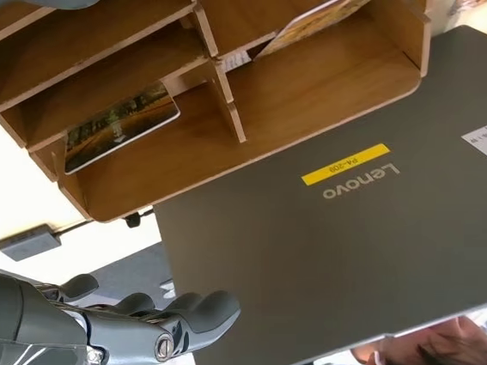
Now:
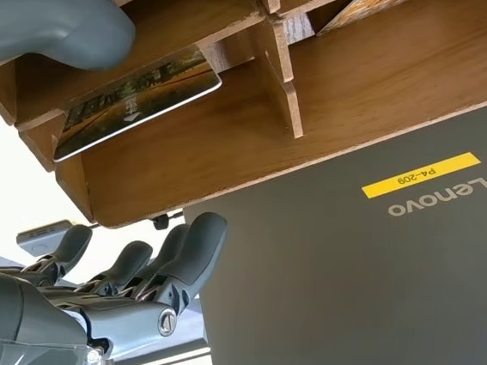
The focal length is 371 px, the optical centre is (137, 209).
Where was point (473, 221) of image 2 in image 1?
[386, 198]
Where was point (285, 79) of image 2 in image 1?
[228, 101]
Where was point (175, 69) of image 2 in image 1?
[147, 100]
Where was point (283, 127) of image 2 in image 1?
[230, 135]
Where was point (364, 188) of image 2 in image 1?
[303, 177]
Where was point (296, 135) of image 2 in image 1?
[241, 140]
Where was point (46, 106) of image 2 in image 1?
[50, 132]
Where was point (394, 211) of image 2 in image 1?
[327, 195]
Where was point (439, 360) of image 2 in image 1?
[365, 308]
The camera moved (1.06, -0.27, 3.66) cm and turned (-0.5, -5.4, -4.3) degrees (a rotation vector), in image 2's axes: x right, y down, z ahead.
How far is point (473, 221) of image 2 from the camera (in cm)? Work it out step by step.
Same point in image 1: (386, 198)
Lens distortion: too large to triangulate
Depth ≈ 21.8 cm
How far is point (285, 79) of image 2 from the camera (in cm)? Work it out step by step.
Same point in image 1: (228, 101)
Lens distortion: small
Corrected for the turn = (228, 101) rotated by (0.5, 5.4, 4.3) degrees = (275, 103)
Parallax in y = 103 - 79 = 24 px
Pixels from centre = 103 - 209 = -106 px
Depth = (focal length × move down - pixels from centre × move ahead) / parallax = (371 × (-0.27) - (-106) × 3.66) / 24 = (-100.17 - (-387.96)) / 24 = 287.79 / 24 = 12.0 cm
